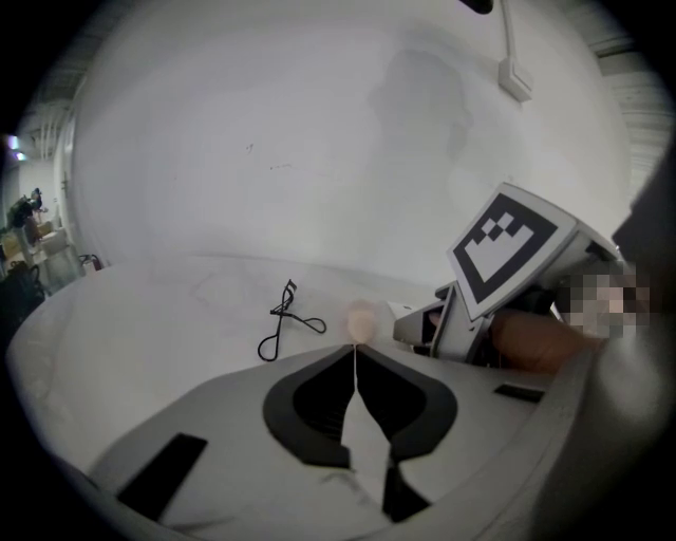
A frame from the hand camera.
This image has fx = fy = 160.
Input: Measure the spot at (341,244) to the curler near (281,314), straight line. Answer in cm. Number only.
Output: 18
Input: what depth is the sponge near (363,319) at
Answer in cm. Number only.
Output: 18
Input: What is the depth value of the curler near (281,314) (cm)? Number only.
Output: 18
Input: Quick one: depth of the spot at (432,156) (cm)? Number only.
Output: 24
